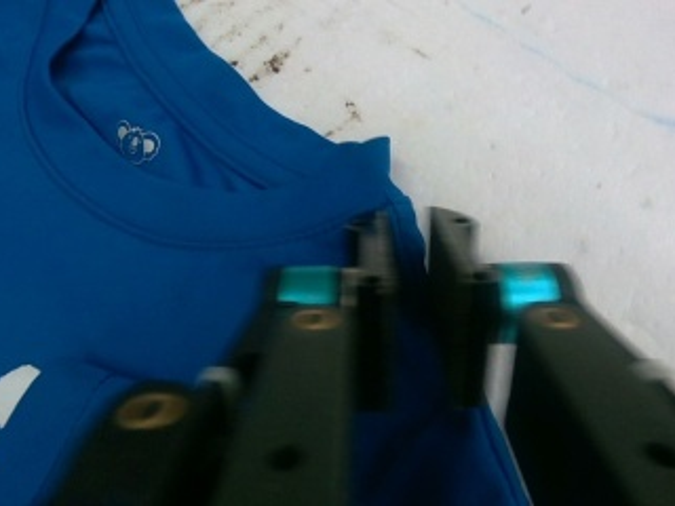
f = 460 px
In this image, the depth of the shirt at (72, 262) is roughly 4.7 inches.
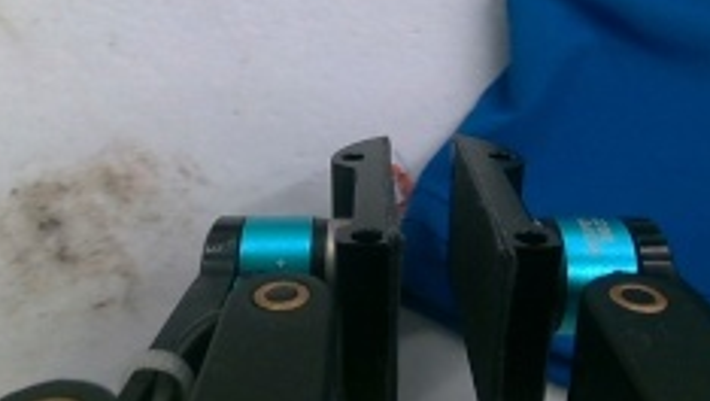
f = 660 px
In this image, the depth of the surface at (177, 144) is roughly 4.4 inches.
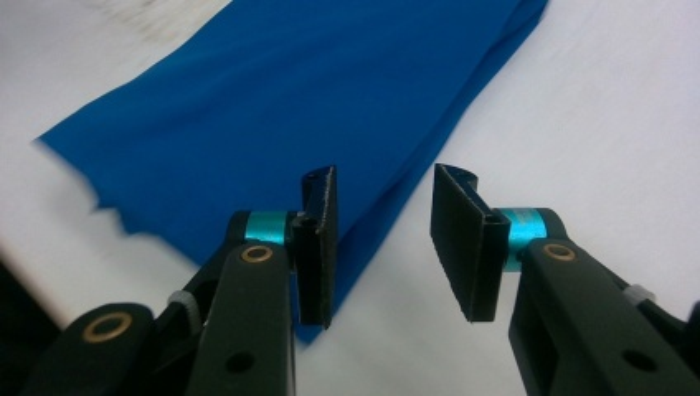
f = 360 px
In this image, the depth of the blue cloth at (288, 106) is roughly 7.2 inches.
